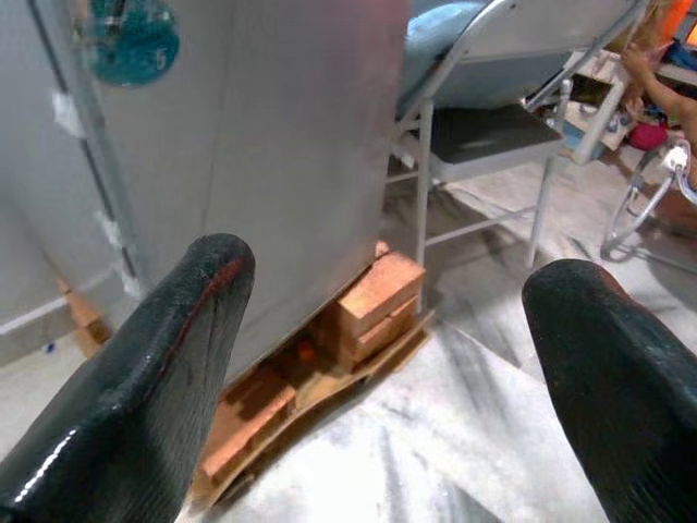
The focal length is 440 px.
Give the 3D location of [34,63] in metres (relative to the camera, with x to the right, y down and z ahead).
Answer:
(-0.238, -0.146, 0.327)

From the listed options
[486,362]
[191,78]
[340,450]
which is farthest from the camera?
[486,362]

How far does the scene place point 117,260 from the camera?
1.532 ft

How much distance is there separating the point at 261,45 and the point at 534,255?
1.004m

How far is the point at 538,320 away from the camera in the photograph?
0.315 ft

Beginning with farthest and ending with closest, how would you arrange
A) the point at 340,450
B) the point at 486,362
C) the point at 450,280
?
the point at 450,280 > the point at 486,362 > the point at 340,450

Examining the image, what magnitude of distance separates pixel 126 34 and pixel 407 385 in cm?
80.5

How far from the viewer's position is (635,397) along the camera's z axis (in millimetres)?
66

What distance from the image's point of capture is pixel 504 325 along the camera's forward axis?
3.513 ft

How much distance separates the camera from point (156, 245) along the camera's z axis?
43.6 centimetres

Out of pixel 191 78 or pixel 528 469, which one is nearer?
pixel 191 78

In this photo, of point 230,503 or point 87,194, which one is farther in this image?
point 230,503

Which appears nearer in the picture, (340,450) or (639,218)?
(340,450)

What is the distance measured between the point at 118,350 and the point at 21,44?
375 millimetres

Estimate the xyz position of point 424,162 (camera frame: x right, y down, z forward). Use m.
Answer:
(0.149, -0.190, 0.883)

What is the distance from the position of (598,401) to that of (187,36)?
394 millimetres

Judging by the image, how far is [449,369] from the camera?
969 mm

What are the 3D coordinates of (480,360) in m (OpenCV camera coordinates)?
(0.296, 0.233, 0.994)

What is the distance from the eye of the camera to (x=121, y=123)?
35.2 centimetres

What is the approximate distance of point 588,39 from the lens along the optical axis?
2.857 feet

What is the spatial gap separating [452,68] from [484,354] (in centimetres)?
61.8

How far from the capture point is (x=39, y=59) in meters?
0.315

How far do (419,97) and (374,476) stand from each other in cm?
70.7
